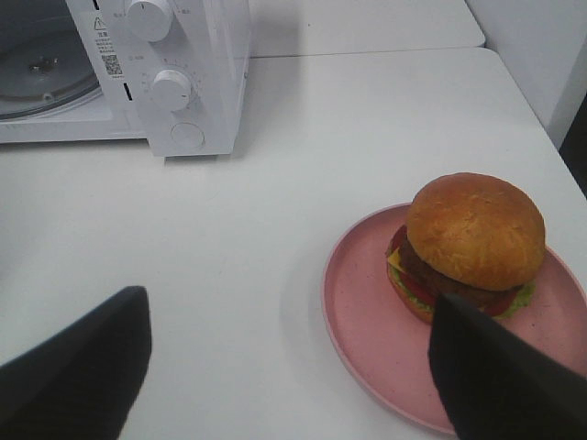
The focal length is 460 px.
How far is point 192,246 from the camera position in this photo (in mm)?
447

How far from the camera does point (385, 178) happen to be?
49.5 centimetres

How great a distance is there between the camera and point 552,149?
20.10 inches

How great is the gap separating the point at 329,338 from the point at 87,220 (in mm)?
284

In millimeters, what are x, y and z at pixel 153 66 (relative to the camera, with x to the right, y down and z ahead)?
(-135, -131, 442)

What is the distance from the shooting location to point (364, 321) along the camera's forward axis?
1.208 feet

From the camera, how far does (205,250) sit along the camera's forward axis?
17.39 inches

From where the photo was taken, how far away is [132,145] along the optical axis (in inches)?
22.08

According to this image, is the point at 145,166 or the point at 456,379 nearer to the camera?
the point at 456,379

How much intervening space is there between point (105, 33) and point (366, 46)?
0.40m

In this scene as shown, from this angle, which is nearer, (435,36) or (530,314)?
(530,314)

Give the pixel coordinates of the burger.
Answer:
[472,246]

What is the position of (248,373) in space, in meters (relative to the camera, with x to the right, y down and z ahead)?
(-0.035, 0.131, 0.354)

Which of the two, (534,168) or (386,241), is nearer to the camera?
(386,241)

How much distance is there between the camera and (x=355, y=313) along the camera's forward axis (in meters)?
0.37

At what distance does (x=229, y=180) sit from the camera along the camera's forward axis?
512 millimetres

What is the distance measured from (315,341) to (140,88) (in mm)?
297

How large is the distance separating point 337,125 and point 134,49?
0.25 metres

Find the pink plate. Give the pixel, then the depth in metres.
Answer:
[367,324], 0.365 metres
